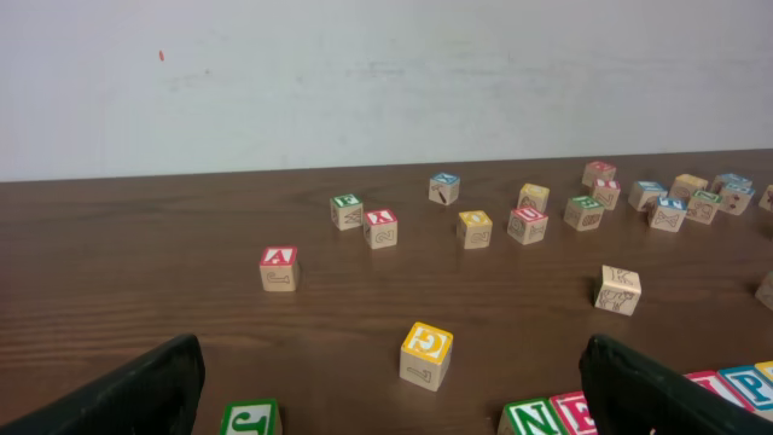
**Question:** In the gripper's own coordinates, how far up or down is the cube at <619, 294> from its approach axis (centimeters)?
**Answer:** For the arm to point straight at the cube at <619, 294>, its up/down shift in the tool frame is 13.5 cm down.

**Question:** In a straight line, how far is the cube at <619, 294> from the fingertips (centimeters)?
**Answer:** The gap is 31.5 cm.

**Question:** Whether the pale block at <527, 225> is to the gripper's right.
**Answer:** yes

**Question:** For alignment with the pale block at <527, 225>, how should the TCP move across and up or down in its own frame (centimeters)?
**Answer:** Go 15.0 cm to the right and 12.3 cm down.

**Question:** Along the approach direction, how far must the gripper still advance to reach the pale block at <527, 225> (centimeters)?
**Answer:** 30.9 cm in the pointing direction.

